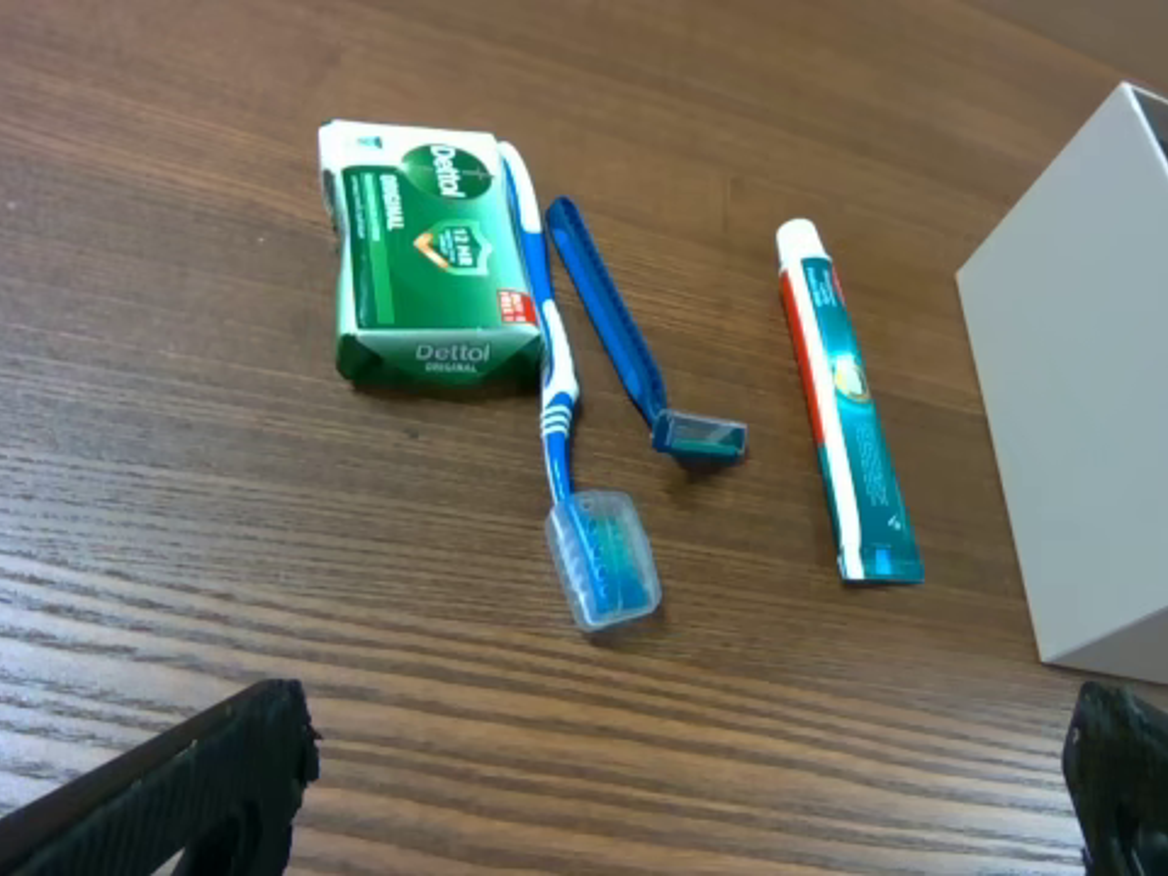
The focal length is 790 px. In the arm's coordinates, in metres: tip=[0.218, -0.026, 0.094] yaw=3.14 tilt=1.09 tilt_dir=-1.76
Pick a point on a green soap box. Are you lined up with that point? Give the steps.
Green soap box: pixel (419, 256)
Where the gripper would land if lowered vertically: (527, 840)
Gap right in the image ≈ -0.054 m
Gap up in the image ≈ 0.142 m
Image right, in the arm's axes = (cos(yaw), sin(yaw)) = (cos(3.14), sin(3.14)) = (-1.000, 0.002)
Image up, in the arm's axes = (-sin(yaw), cos(yaw)) = (-0.002, -1.000)
Move = gap right * image right + gap up * image up = -0.054 * (-1.000, 0.002) + 0.142 * (-0.002, -1.000) = (0.054, -0.142) m
New position = tip + move = (0.218, -0.026) + (0.054, -0.142) = (0.272, -0.168) m
Length of the move = sqrt(0.054^2 + (-0.142)^2) = 0.152 m
Lined up (within 0.02 m)? 0.152 >= 0.02, so no
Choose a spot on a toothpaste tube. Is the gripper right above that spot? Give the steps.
Toothpaste tube: pixel (850, 400)
Where the gripper would land if lowered vertically: (527, 840)
Gap right in the image ≈ 0.089 m
Gap up in the image ≈ 0.137 m
Image right, in the arm's axes = (cos(yaw), sin(yaw)) = (cos(3.14), sin(3.14)) = (-1.000, 0.002)
Image up, in the arm's axes = (-sin(yaw), cos(yaw)) = (-0.002, -1.000)
Move = gap right * image right + gap up * image up = 0.089 * (-1.000, 0.002) + 0.137 * (-0.002, -1.000) = (-0.089, -0.137) m
New position = tip + move = (0.218, -0.026) + (-0.089, -0.137) = (0.129, -0.163) m
Length of the move = sqrt((-0.089)^2 + (-0.137)^2) = 0.163 m
Lined up (within 0.02 m)? 0.163 >= 0.02, so no
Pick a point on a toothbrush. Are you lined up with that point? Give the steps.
Toothbrush: pixel (563, 388)
Where the gripper would land if lowered vertically: (527, 840)
Gap right in the image ≈ -0.007 m (measured parallel to the ground, though from here the point appears right of the landing spot)
Gap up in the image ≈ 0.120 m
Image right, in the arm's axes = (cos(yaw), sin(yaw)) = (cos(3.14), sin(3.14)) = (-1.000, 0.002)
Image up, in the arm's axes = (-sin(yaw), cos(yaw)) = (-0.002, -1.000)
Move = gap right * image right + gap up * image up = -0.007 * (-1.000, 0.002) + 0.120 * (-0.002, -1.000) = (0.007, -0.120) m
New position = tip + move = (0.218, -0.026) + (0.007, -0.120) = (0.225, -0.146) m
Length of the move = sqrt(0.007^2 + (-0.120)^2) = 0.120 m
Lined up (within 0.02 m)? 0.120 >= 0.02, so no
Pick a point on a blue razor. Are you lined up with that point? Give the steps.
Blue razor: pixel (631, 341)
Where the gripper would land if lowered vertically: (527, 840)
Gap right in the image ≈ 0.014 m
Gap up in the image ≈ 0.148 m
Image right, in the arm's axes = (cos(yaw), sin(yaw)) = (cos(3.14), sin(3.14)) = (-1.000, 0.002)
Image up, in the arm's axes = (-sin(yaw), cos(yaw)) = (-0.002, -1.000)
Move = gap right * image right + gap up * image up = 0.014 * (-1.000, 0.002) + 0.148 * (-0.002, -1.000) = (-0.014, -0.148) m
New position = tip + move = (0.218, -0.026) + (-0.014, -0.148) = (0.204, -0.174) m
Length of the move = sqrt((-0.014)^2 + (-0.148)^2) = 0.149 m
Lined up (within 0.02 m)? 0.149 >= 0.02, so no
